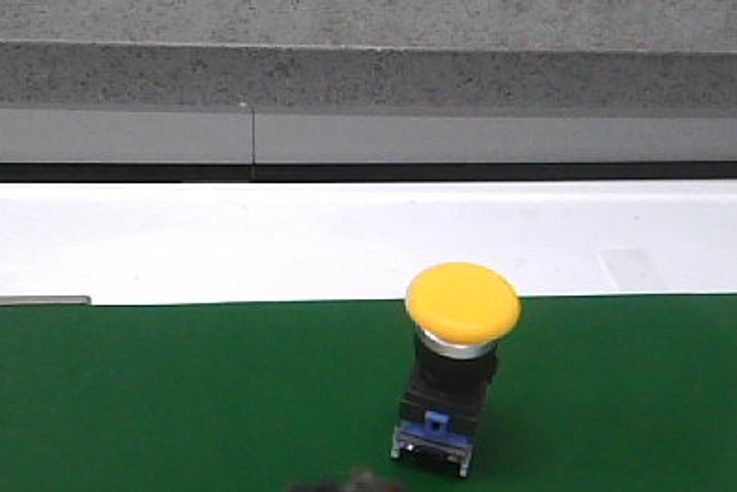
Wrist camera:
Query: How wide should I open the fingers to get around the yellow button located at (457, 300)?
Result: Approximately 0.038 m.
